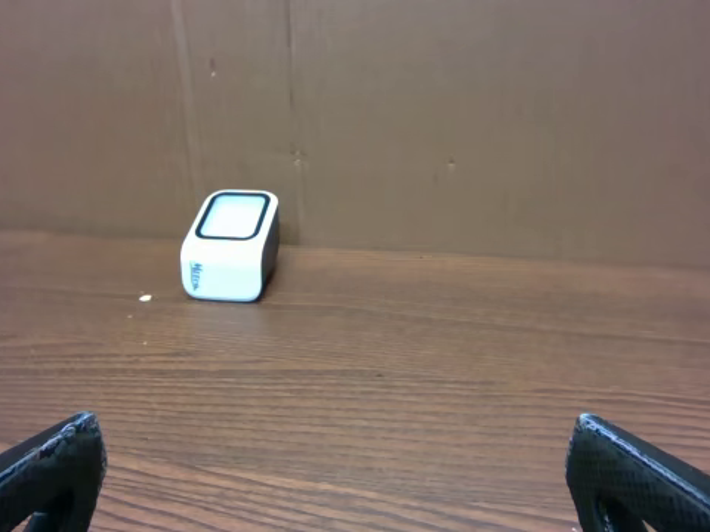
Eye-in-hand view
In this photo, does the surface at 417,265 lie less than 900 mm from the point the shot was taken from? Yes
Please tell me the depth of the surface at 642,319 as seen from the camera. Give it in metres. It's 0.49 m away.
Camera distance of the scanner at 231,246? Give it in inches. The scanner at 231,246 sits about 20 in away.
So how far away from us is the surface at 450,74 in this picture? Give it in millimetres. 549 mm.
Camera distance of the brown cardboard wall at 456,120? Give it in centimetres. It's roughly 57 cm from the lens.
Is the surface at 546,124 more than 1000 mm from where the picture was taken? No
